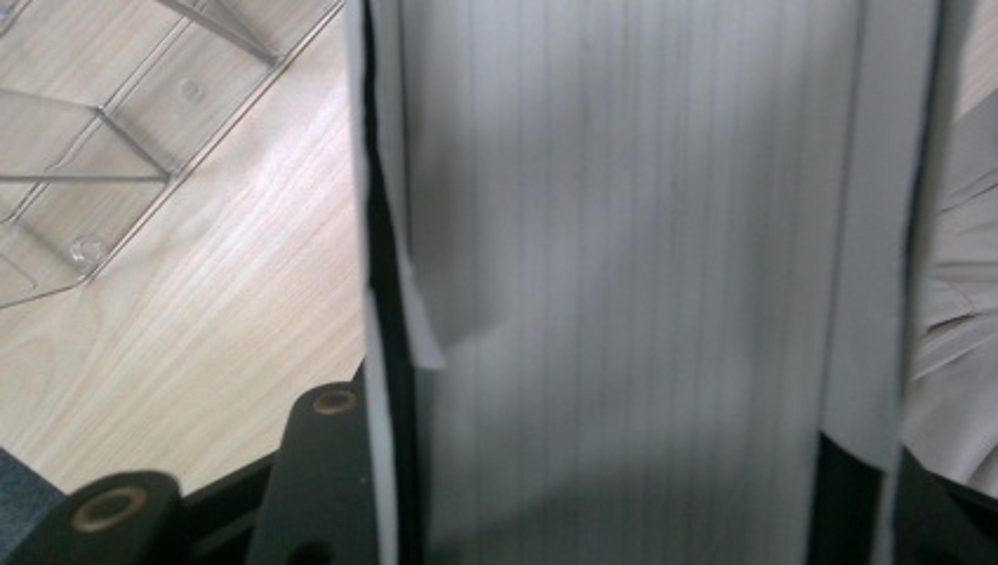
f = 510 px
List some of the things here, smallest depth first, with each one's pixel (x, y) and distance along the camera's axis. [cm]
clear acrylic organizer: [107, 107]; 24.7 cm
gray fabric: [952, 394]; 32.5 cm

